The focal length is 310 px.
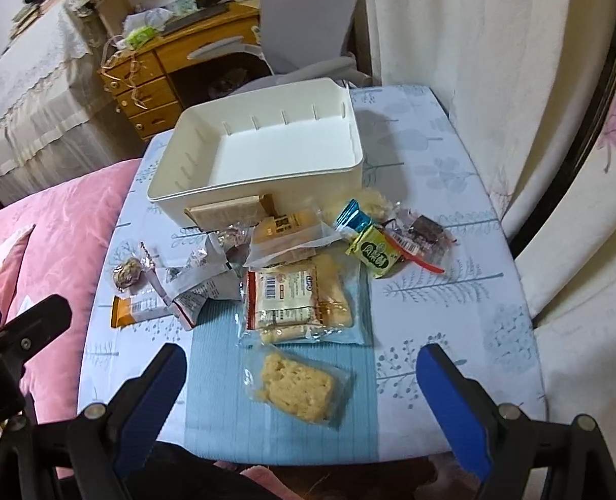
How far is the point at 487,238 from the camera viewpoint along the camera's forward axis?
0.370 metres

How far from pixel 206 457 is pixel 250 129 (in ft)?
1.812

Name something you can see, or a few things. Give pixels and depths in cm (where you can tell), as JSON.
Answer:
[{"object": "green pack", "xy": [374, 253], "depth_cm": 35.0}, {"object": "small table", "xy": [453, 296], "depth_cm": 34.0}, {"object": "empty white bin", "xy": [354, 139]}, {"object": "orange-ended bar", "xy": [137, 309], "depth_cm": 38.5}]

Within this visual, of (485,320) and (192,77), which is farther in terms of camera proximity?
(192,77)

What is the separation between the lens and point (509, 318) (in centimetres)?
31.1

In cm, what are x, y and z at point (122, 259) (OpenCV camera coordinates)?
(-31.7, 1.4, 46.6)

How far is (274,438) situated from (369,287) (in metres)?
0.207

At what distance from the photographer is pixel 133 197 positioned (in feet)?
1.796

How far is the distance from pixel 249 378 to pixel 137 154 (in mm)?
1635

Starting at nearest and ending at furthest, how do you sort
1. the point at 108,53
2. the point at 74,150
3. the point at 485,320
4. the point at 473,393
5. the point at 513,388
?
1. the point at 473,393
2. the point at 513,388
3. the point at 485,320
4. the point at 108,53
5. the point at 74,150

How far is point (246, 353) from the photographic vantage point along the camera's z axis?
349 millimetres

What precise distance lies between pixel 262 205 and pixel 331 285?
139 millimetres

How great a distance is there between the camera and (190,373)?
1.133 feet

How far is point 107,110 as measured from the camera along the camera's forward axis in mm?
1241

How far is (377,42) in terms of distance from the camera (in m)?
0.626

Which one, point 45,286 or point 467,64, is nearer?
point 467,64

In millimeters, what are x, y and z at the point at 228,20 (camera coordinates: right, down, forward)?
(-302, -898, 937)

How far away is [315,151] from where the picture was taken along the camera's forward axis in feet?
1.656
